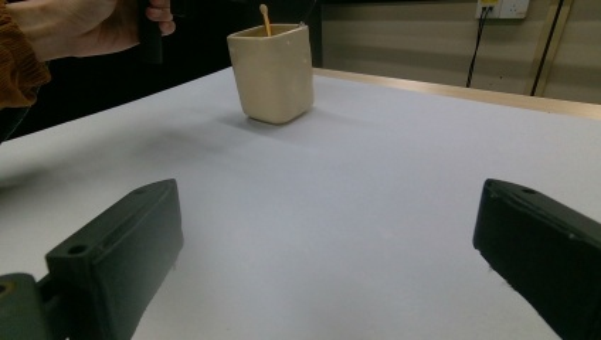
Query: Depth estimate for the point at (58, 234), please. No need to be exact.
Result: 27 centimetres
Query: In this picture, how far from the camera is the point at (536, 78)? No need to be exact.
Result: 122 centimetres
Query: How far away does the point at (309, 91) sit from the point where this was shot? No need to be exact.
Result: 41 centimetres
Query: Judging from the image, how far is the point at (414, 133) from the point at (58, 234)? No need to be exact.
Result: 36 centimetres
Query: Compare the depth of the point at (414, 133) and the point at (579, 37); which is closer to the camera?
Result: The point at (414, 133)
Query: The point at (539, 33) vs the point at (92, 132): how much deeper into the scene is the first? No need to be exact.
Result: 68 centimetres
